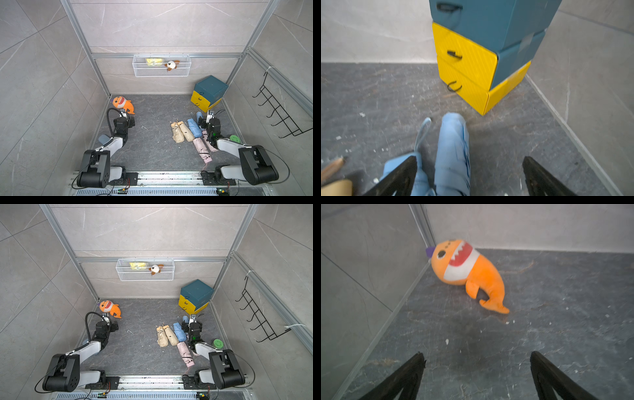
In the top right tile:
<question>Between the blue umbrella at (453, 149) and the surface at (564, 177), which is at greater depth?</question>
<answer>The surface at (564, 177) is farther.</answer>
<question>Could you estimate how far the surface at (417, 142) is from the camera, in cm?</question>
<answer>21.4 centimeters or so.</answer>
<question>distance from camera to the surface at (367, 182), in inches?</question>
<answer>6.7 inches, roughly.</answer>
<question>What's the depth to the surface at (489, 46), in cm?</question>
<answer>The surface at (489, 46) sits about 16.7 centimeters away.</answer>
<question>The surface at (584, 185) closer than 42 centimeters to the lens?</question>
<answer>yes</answer>
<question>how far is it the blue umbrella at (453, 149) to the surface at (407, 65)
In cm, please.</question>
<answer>I get 34.9 centimeters.</answer>
